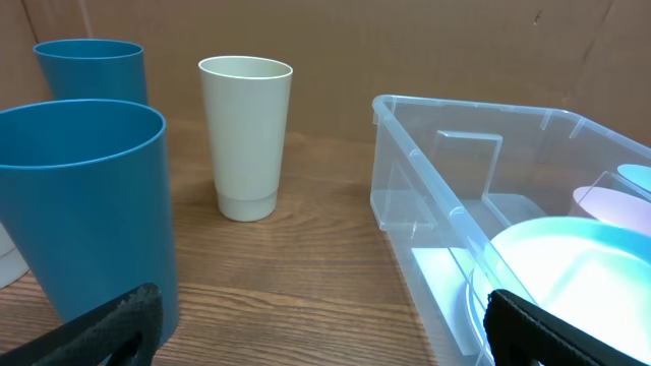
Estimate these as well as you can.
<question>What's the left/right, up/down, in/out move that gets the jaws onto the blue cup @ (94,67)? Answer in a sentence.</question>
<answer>Shift 20.6 centimeters to the left, 3.7 centimeters up and 23.5 centimeters forward.</answer>
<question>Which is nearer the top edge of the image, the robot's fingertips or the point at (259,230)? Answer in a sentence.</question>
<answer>The point at (259,230) is closer to the top edge than the robot's fingertips.</answer>
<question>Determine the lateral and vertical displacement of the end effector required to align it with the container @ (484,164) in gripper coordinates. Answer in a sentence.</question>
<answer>To line the gripper up with the container @ (484,164) in its own frame, it should move 21.2 centimeters to the right and 9.8 centimeters down.</answer>
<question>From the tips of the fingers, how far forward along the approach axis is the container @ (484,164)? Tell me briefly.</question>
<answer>Looks like 33.7 centimeters.</answer>
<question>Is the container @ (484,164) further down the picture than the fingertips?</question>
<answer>No.</answer>
